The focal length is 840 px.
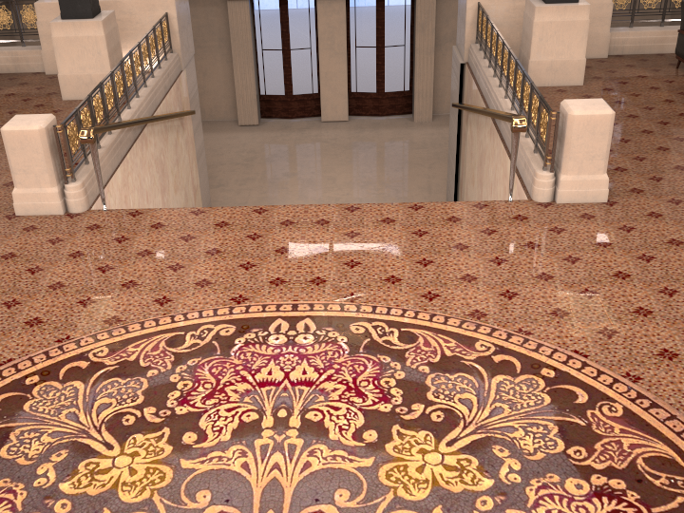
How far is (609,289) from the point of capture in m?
6.12

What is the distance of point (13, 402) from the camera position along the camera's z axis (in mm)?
5057

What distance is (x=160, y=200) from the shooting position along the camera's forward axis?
1043cm

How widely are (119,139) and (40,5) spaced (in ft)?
13.4

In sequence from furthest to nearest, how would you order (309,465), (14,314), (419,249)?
(419,249), (14,314), (309,465)

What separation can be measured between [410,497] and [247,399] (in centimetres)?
128

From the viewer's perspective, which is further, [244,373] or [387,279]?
[387,279]

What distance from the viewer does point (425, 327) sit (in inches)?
225

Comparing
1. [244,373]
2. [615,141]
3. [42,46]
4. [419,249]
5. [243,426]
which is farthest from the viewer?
[42,46]

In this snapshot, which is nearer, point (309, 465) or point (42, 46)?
point (309, 465)

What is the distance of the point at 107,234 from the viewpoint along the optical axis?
7225 mm

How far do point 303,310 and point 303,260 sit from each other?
2.52 feet

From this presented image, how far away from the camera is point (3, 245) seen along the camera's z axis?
7.08 m

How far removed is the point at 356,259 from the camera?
6655mm

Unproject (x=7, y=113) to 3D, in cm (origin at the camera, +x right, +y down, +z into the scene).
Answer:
(-415, -176, 1052)

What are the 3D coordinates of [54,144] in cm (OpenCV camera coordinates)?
(-257, -99, 756)

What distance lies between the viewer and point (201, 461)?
14.8 feet

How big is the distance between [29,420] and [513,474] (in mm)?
2826

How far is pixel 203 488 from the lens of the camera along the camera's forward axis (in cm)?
432

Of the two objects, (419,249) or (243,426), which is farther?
(419,249)

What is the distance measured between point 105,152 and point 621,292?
201 inches

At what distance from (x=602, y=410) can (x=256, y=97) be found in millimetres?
15401

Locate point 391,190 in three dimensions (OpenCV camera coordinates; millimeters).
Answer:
(927, -1214, 15824)
